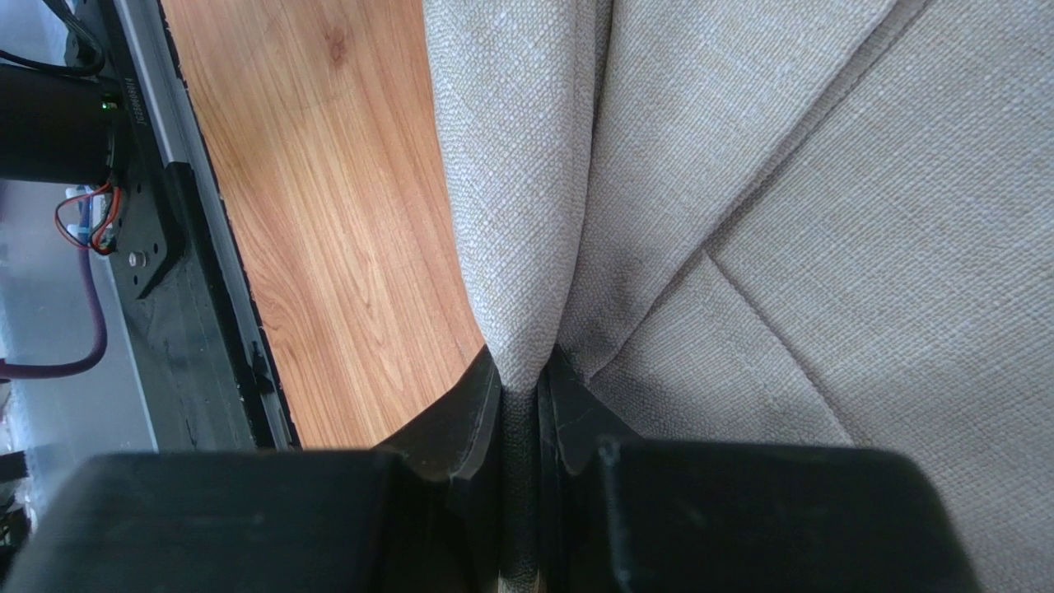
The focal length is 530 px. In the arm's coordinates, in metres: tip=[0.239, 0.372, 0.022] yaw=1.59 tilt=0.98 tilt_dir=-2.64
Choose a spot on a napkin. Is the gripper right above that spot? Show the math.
Napkin: at (767, 186)
Spot straight below the gripper: (537, 351)
Offset right in the image ~ 0.063 m
Offset up in the image ~ 0.042 m
Image right, in the arm's axes = (cos(yaw), sin(yaw)) = (cos(1.59), sin(1.59)) = (-0.019, 1.000)
Image up, in the arm's axes = (-sin(yaw), cos(yaw)) = (-1.000, -0.019)
Move = offset right * image right + offset up * image up = 0.063 * (-0.019, 1.000) + 0.042 * (-1.000, -0.019) = (-0.043, 0.062) m
Target = tip + move = (0.239, 0.372) + (-0.043, 0.062) = (0.196, 0.434) m
Length of the move = sqrt((-0.043)**2 + 0.062**2) = 0.075 m
Lined up (within 0.02 m)? 0.075 >= 0.02, so no
